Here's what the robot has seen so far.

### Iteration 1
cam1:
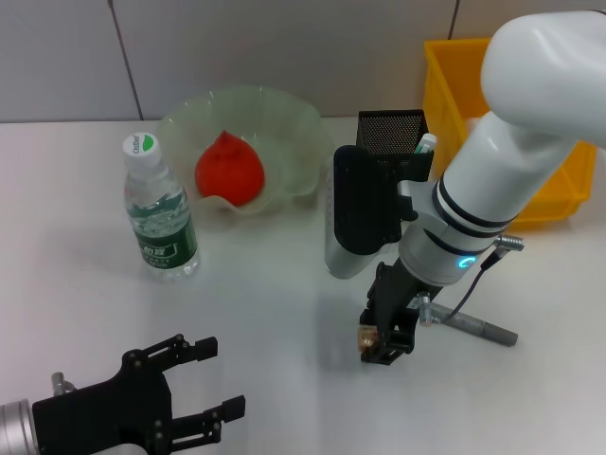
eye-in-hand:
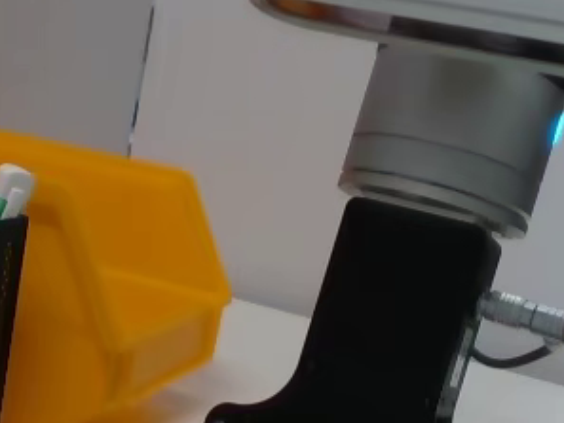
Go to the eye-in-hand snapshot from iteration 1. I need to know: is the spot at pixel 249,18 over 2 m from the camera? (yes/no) No

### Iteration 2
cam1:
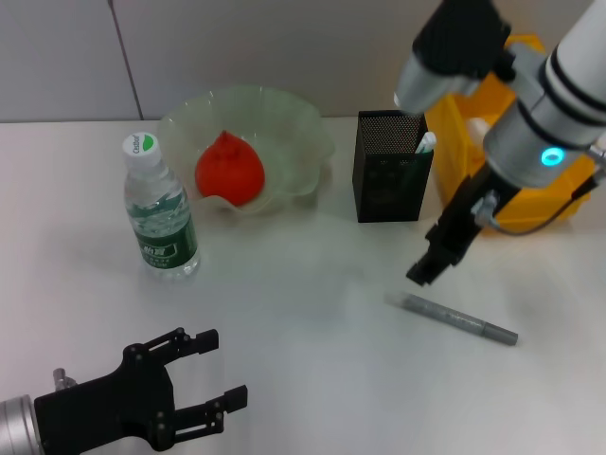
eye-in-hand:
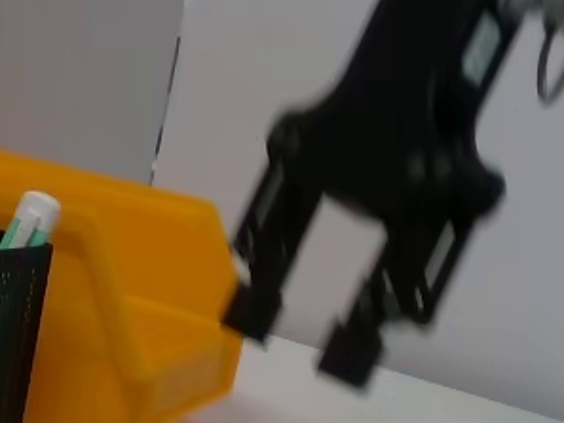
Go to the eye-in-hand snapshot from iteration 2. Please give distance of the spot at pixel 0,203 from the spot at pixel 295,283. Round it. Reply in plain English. About 0.46 m apart.

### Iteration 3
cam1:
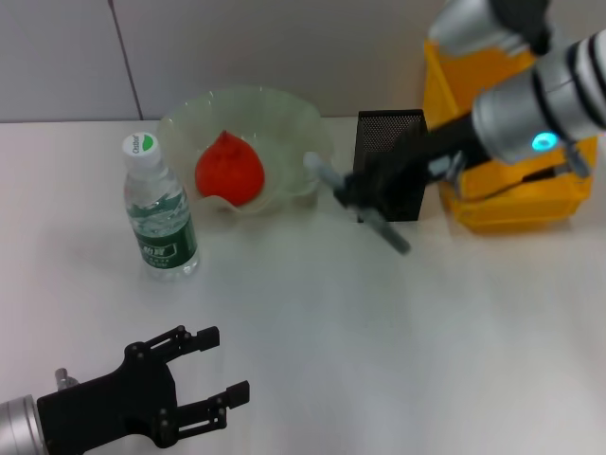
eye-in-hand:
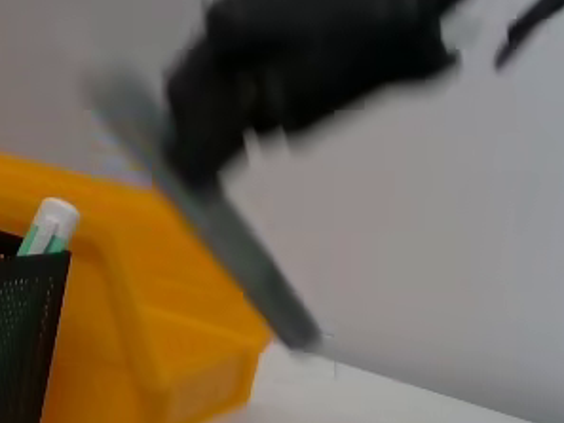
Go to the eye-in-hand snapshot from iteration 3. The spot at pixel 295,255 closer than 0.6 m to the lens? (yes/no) No
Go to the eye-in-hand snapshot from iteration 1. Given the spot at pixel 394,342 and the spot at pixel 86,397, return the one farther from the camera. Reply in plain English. The spot at pixel 86,397, it's more distant.
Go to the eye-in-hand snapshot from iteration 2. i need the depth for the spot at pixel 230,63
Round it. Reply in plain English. Maybe 0.92 m.
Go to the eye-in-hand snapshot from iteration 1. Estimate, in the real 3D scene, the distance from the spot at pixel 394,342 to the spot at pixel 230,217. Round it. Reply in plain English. I get 0.64 m.
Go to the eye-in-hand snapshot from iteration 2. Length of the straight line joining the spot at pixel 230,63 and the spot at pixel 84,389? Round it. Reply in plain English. Around 0.47 m, point to point.
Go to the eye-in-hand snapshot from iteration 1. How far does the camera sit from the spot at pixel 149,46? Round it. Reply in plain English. 0.93 m, roughly.
